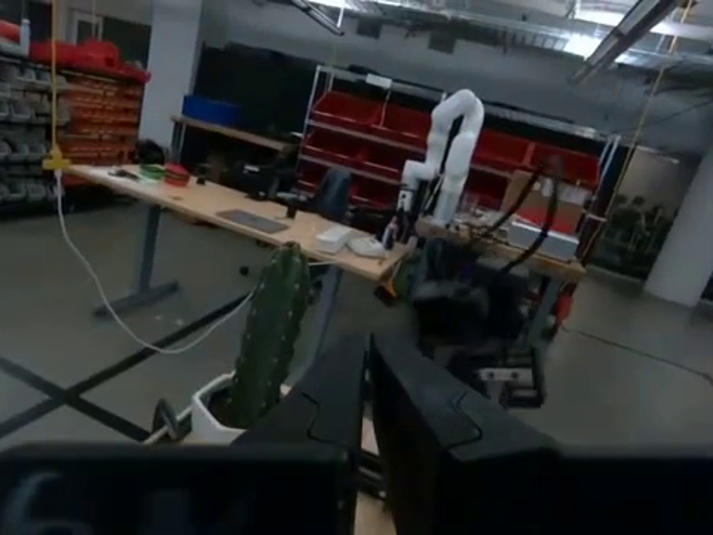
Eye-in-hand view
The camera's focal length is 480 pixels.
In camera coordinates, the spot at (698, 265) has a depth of 18.0 ft.
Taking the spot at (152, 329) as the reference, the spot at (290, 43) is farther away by 9.1 ft.
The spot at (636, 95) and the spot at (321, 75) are 11.1 ft apart.
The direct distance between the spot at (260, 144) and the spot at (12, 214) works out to 7.9 ft.
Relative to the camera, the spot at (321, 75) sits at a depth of 17.6 ft.
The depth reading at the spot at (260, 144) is 16.8 ft.
